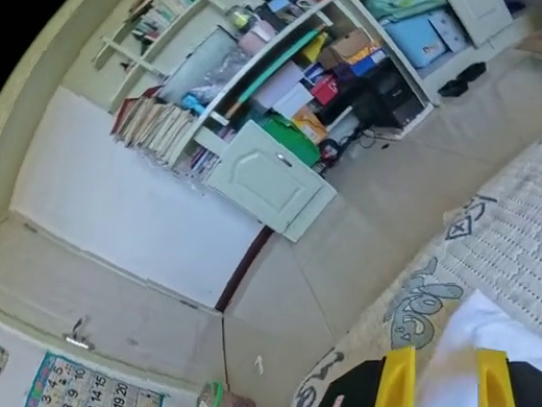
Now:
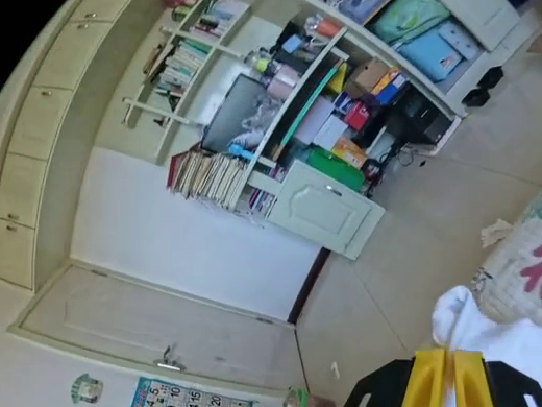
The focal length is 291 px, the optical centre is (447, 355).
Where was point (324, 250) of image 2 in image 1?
[265, 230]
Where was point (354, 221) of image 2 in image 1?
[301, 199]
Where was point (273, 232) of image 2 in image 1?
[212, 200]
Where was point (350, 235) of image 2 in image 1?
[294, 213]
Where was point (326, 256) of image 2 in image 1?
[267, 237]
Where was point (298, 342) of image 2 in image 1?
[224, 332]
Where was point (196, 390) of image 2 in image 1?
[102, 374]
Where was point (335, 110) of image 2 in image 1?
[303, 78]
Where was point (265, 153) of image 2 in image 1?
[218, 109]
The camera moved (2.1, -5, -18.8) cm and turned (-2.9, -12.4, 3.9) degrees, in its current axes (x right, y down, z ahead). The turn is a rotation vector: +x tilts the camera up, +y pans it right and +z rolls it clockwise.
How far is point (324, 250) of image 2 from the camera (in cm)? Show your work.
Match in image 1: (265, 230)
Lens distortion: too large to triangulate
Depth ≈ 214.9 cm
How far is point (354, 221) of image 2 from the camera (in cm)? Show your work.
Match in image 1: (301, 199)
Lens distortion: too large to triangulate
Depth ≈ 160.9 cm
